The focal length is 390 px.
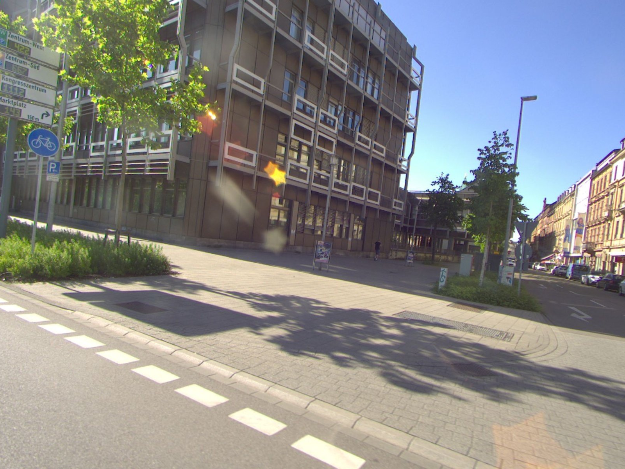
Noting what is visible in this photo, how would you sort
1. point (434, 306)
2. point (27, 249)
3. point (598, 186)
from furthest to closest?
point (598, 186) > point (434, 306) > point (27, 249)

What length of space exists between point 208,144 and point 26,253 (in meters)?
13.1

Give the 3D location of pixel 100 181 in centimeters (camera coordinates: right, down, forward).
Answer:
(-1529, -368, 2824)

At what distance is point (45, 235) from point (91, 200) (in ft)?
62.9

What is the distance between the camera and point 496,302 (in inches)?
498

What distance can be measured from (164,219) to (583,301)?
22613 mm

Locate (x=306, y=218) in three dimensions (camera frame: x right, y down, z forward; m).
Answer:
(-0.43, -1.14, 28.16)

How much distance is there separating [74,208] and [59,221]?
10.3 ft

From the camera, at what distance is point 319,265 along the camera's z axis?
793 inches

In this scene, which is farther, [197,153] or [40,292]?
[197,153]

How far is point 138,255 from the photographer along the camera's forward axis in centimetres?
999

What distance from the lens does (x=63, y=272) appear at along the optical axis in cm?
870

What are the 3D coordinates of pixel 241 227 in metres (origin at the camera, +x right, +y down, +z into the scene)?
(-4.21, -0.41, 23.18)

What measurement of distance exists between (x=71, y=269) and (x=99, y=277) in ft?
2.05

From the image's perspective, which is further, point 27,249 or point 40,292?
point 27,249

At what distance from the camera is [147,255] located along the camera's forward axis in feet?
35.0

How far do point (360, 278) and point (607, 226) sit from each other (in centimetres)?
4813

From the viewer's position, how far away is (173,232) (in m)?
21.5

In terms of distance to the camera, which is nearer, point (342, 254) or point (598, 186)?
point (342, 254)

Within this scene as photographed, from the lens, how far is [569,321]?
11.7 meters

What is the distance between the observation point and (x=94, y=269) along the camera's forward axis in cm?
967

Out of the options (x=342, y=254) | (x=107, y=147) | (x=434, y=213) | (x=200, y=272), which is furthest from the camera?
(x=434, y=213)

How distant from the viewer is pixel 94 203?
27.9 metres
